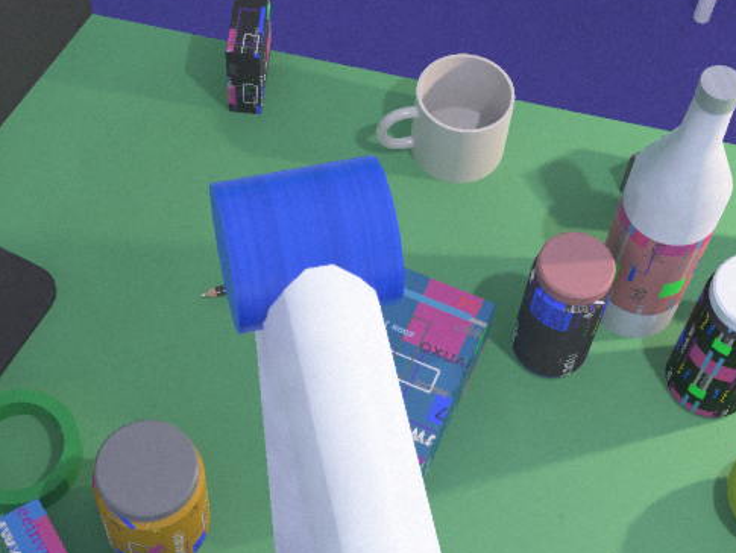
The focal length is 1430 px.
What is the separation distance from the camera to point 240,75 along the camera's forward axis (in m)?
1.283

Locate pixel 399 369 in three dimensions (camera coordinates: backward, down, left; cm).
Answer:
(-112.7, 7.4, -2.5)

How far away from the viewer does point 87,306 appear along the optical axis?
1219 mm

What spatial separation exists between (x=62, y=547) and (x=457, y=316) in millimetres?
358

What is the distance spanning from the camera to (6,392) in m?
1.147

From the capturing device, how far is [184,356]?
119.9 cm

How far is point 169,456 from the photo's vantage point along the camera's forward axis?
103.1cm

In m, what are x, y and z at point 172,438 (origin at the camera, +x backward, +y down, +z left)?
(-1.039, 0.118, 0.143)

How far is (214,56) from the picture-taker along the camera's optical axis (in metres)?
1.363

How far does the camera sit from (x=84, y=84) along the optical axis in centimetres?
133.9

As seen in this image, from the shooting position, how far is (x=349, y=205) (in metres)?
0.578

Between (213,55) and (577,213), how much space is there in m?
0.377

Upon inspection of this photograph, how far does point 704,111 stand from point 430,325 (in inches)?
11.14

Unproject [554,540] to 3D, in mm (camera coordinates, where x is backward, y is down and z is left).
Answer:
(-1132, 209, -148)

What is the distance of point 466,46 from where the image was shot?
2.442m
